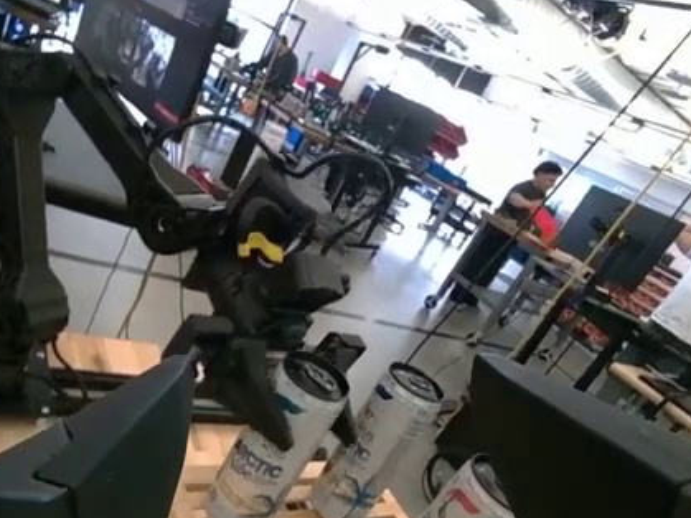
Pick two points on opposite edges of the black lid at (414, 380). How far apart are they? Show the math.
Physical size ≈ 4.9 cm
Edges: (393, 365), (441, 400)
Size in the image = √((441 − 393)² + (400 − 365)²) = 59 px
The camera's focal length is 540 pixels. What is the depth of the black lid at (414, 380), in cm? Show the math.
Distance from the camera = focal length × physical size / size in the image = 540 × 4.9 / 59 = 44.8 cm
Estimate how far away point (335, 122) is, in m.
4.952
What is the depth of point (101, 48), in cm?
117.4
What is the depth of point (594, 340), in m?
2.962
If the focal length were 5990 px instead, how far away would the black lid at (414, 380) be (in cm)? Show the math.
Distance from the camera = focal length × physical size / size in the image = 5990 × 4.9 / 59 = 497.5 cm
